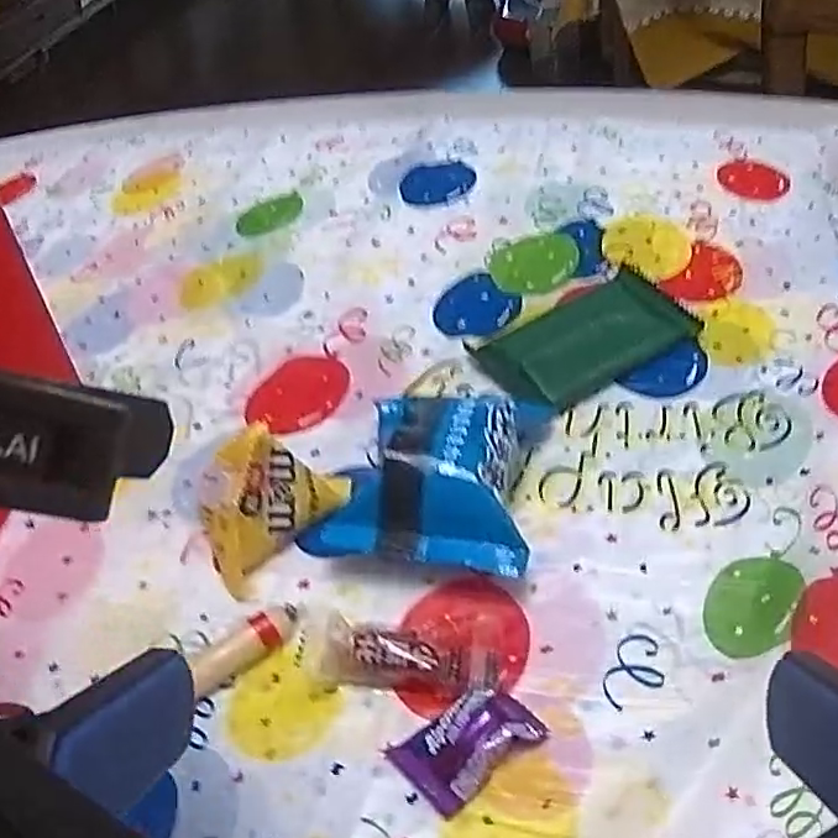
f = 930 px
What size is the purple candy along its longest edge? I need it in centimeters. Format: JSON
Answer: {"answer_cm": 4}
Any idea how far the cream stick at (246, 648) is from the purple candy at (464, 744)? I need it in centimeters. Format: JSON
Answer: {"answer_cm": 8}
Depth to the purple candy, please. I need it in centimeters. Format: JSON
Answer: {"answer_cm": 26}
